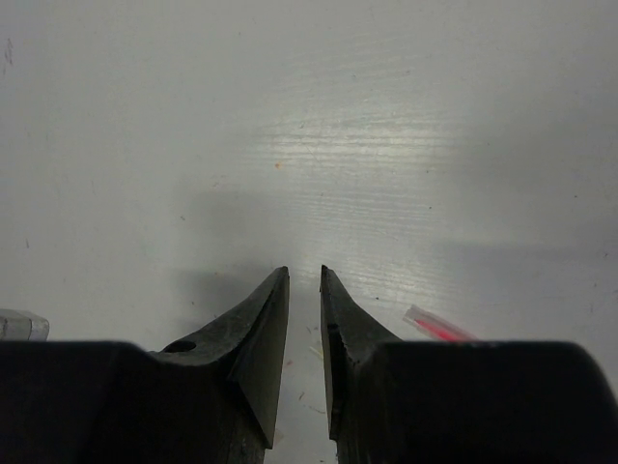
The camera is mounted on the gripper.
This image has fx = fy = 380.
- depth of the point at (175, 346): 7.5 cm
- the point at (387, 268) distance to camera: 24.3 cm
- the point at (273, 175) camera range: 27.2 cm
- depth reading for the point at (597, 342): 19.4 cm
- the point at (508, 43) distance from lens: 19.0 cm
- true distance the point at (267, 322) to the point at (415, 25): 19.1 cm
